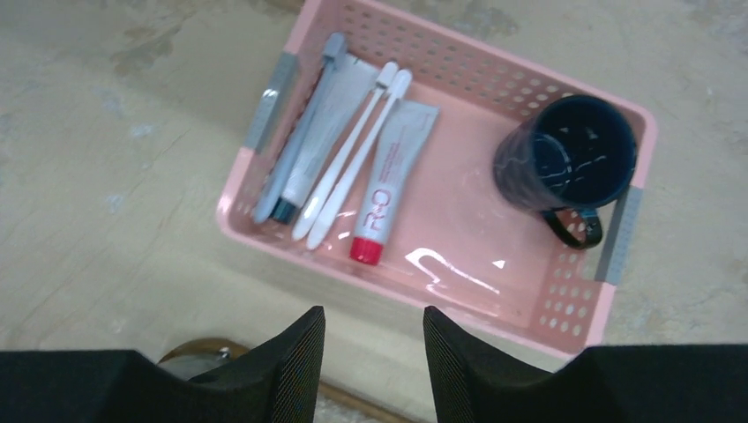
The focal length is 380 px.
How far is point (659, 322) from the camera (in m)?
0.374
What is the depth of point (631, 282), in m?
0.376
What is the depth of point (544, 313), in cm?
34.4
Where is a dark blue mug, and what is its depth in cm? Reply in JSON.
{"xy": [564, 159], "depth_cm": 36.9}
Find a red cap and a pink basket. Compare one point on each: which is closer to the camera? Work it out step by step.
Red cap: at (367, 248), depth ≈ 32.6 cm
Pink basket: at (476, 260), depth ≈ 36.3 cm
Compare the depths: 32.6 < 36.3
Closer: red cap
